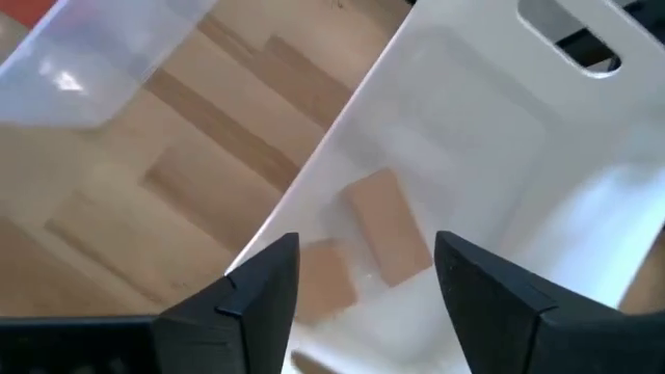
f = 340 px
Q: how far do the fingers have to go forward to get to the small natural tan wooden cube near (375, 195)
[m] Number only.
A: 0.081
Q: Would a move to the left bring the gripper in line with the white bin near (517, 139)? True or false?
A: False
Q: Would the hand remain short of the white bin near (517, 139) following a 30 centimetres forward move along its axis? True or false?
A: False
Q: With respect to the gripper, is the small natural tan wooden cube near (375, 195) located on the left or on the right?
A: right
